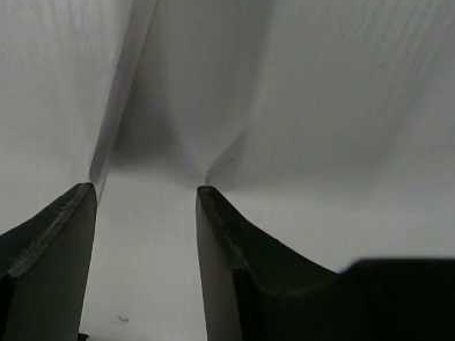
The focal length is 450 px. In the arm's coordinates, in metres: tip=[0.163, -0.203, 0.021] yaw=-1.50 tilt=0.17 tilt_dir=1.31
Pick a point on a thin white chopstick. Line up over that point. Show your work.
Thin white chopstick: pixel (142, 8)
Spot straight below the gripper: (148, 177)
Gap right in the image ≈ 0.001 m
Gap up in the image ≈ 0.067 m
Image right, in the arm's axes = (cos(yaw), sin(yaw)) = (cos(-1.50), sin(-1.50)) = (0.071, -0.997)
Image up, in the arm's axes = (-sin(yaw), cos(yaw)) = (0.997, 0.071)
Move = gap right · image right + gap up · image up = 0.001 · (0.071, -0.997) + 0.067 · (0.997, 0.071) = (0.067, 0.004) m
Target = tip + move = (0.163, -0.203) + (0.067, 0.004) = (0.230, -0.199) m
Distance to move = √(0.067² + 0.004²) = 0.067 m
Lined up before the move (within 0.02 m)? 0.067 ≥ 0.02, so no
